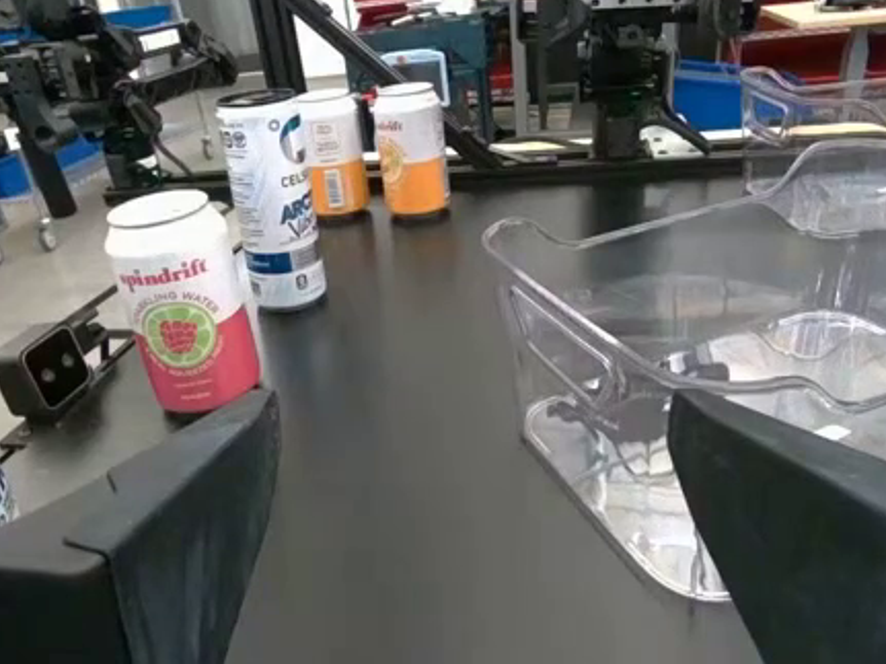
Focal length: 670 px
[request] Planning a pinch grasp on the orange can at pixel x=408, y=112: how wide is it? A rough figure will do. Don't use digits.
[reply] Six centimetres.
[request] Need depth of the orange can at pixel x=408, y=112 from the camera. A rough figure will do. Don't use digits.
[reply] Sixty-one centimetres.
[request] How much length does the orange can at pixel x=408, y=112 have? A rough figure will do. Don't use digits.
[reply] Twelve centimetres.
